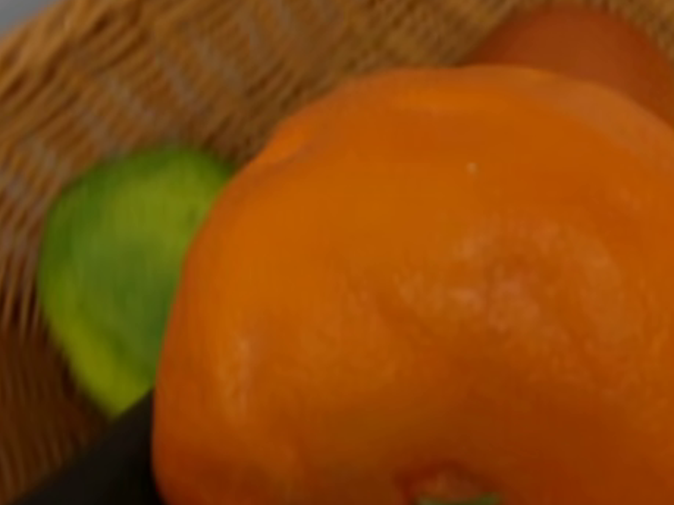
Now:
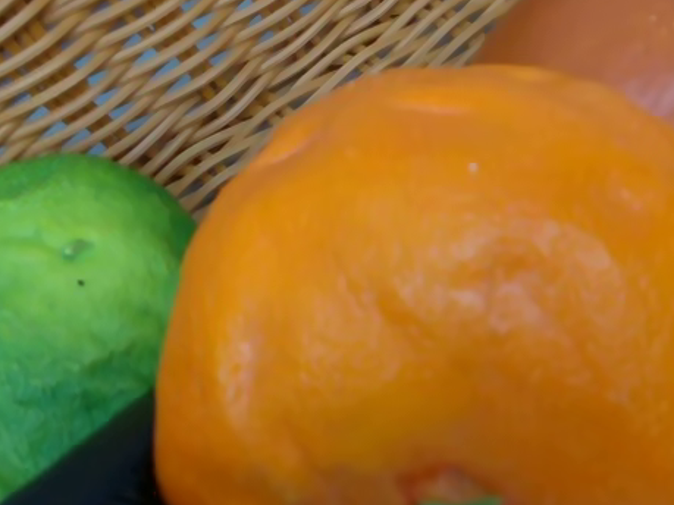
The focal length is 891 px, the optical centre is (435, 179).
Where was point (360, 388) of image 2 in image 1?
moved
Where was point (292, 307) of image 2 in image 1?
moved
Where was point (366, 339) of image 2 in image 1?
moved
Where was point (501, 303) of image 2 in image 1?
moved
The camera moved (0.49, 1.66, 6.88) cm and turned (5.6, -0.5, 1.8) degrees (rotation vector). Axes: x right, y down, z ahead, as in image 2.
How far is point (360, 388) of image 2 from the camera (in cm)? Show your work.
In image 1: it moved, so can't triangulate
Estimated depth ≈ 7.6 cm
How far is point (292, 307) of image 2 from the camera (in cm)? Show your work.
In image 1: it moved, so can't triangulate
Estimated depth ≈ 7.9 cm
